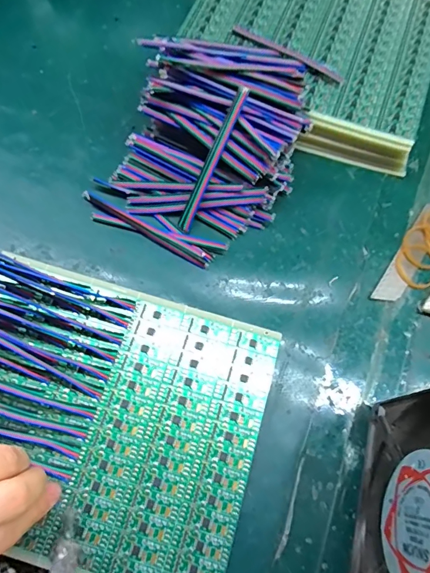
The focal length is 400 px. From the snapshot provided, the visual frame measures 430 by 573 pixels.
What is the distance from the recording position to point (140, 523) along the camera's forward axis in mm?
208

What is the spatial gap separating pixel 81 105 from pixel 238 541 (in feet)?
1.079

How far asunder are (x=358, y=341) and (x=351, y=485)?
0.292 ft

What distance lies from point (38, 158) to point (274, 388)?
0.777 feet

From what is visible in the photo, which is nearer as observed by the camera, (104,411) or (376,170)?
(104,411)

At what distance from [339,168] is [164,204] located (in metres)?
0.140

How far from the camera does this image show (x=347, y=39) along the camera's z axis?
1.124ft

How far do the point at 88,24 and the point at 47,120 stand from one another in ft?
0.353

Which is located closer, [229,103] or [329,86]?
[229,103]

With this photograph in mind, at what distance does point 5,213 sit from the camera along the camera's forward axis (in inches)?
11.04

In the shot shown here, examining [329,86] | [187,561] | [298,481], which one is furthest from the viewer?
[329,86]

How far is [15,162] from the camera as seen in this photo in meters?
0.297

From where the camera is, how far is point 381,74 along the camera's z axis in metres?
0.329

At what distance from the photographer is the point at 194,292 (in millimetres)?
268

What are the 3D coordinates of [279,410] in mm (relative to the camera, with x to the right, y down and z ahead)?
(40, 77, 240)

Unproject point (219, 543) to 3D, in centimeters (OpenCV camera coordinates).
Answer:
(0.2, 14.1, 20.6)

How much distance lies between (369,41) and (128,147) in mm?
214

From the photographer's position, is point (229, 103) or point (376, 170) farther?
point (376, 170)

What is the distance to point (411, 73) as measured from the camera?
0.329 m

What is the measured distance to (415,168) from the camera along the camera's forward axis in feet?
1.067

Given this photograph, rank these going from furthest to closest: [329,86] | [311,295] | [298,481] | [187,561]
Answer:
1. [329,86]
2. [311,295]
3. [298,481]
4. [187,561]

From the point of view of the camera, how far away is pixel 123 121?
32.1cm

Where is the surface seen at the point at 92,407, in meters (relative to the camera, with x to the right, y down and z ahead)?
(-0.074, 0.073, 0.231)
